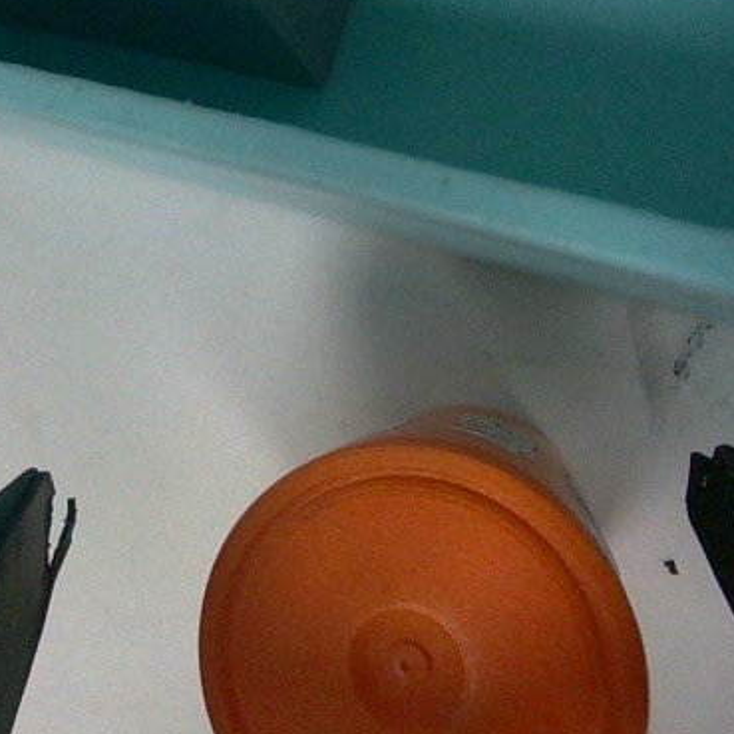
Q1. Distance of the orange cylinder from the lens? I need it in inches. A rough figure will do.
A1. 3 inches.

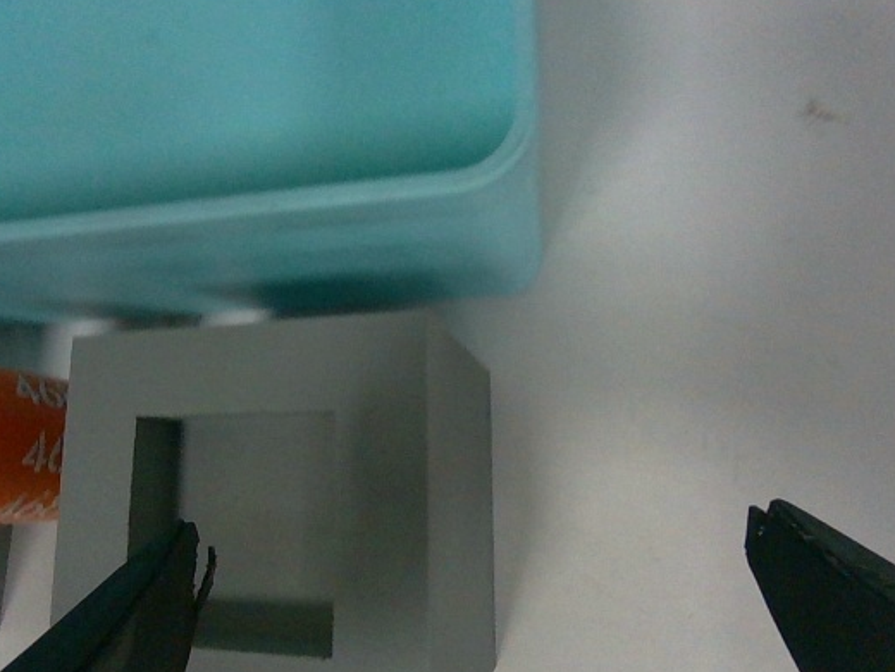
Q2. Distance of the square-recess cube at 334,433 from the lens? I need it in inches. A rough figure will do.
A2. 6 inches.

